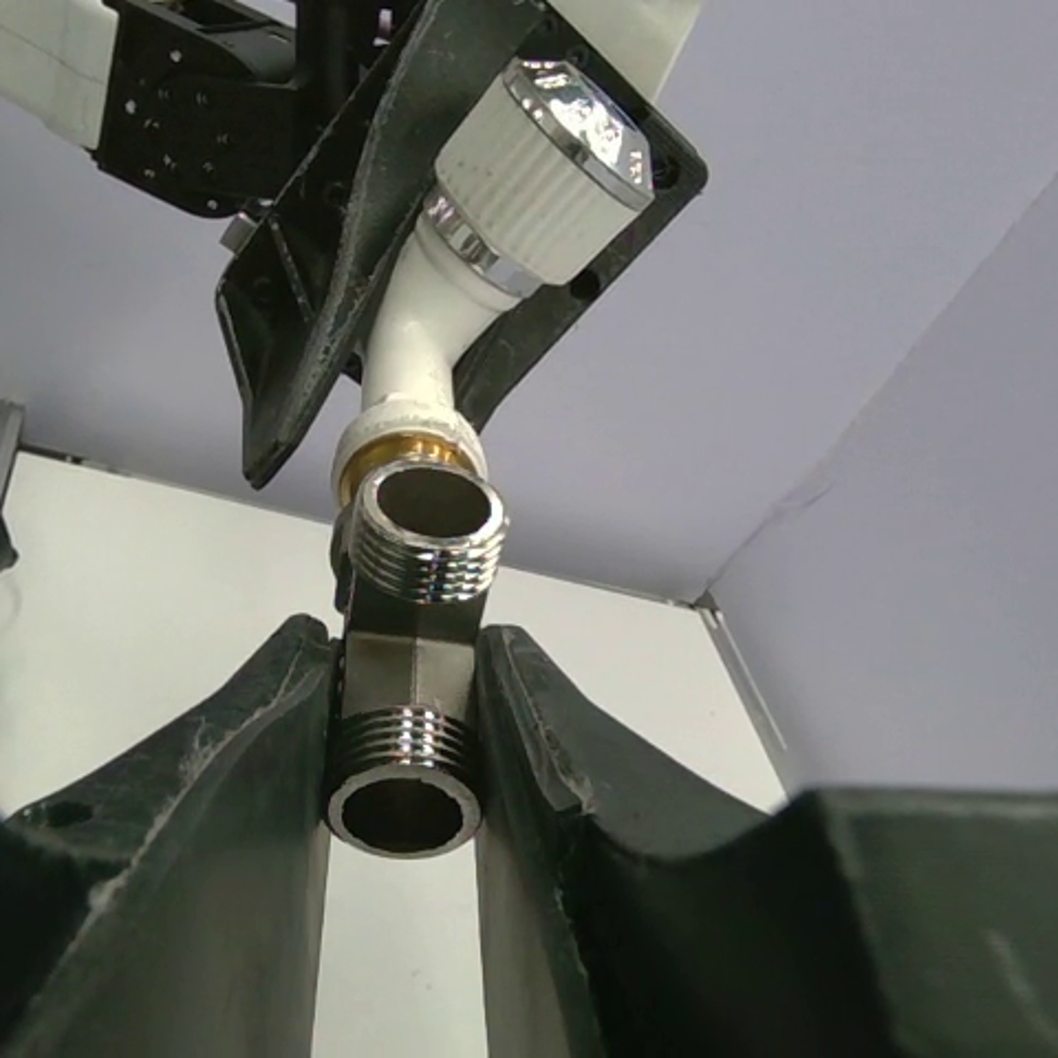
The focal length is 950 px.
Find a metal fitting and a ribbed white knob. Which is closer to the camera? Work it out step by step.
Metal fitting: at (424, 519), depth ≈ 13.5 cm
Ribbed white knob: at (541, 166), depth ≈ 17.5 cm
Depths: 13.5 < 17.5
Closer to the camera: metal fitting
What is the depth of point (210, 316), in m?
0.764
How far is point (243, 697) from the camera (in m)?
0.107
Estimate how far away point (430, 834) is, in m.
0.124
